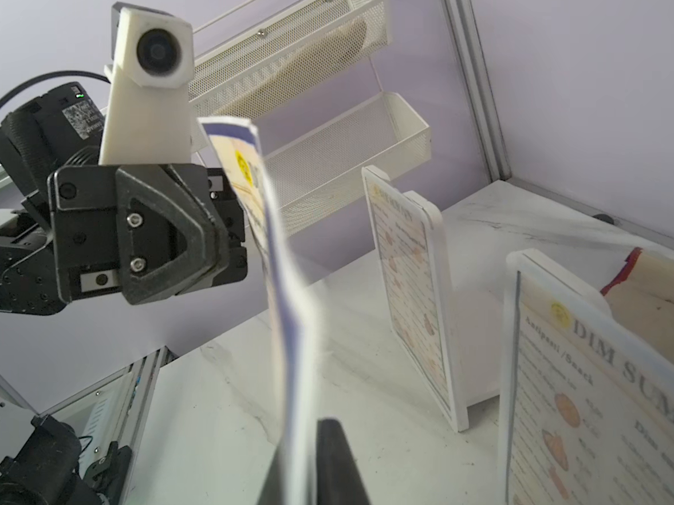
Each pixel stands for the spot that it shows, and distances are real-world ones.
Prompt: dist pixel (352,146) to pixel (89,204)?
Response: Best guess: 51.0 centimetres.

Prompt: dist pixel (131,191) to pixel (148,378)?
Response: Best guess: 60.9 centimetres.

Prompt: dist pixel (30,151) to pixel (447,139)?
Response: Best guess: 64.8 centimetres.

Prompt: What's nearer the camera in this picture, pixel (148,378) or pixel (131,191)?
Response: Pixel (131,191), it seems.

